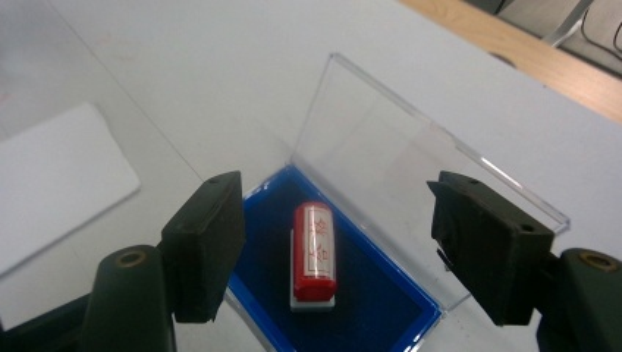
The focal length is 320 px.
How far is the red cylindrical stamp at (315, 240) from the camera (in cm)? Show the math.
True size ≈ 4.8 cm
Edge pixels: (315, 203), (315, 299)
Apparent size = 299 - 203 = 96 px
Distance = focal length × true size / apparent size = 320 × 4.8 / 96 = 16.0 cm
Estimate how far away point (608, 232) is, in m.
0.23
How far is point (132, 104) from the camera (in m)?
0.27
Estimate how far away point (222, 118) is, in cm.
26.8
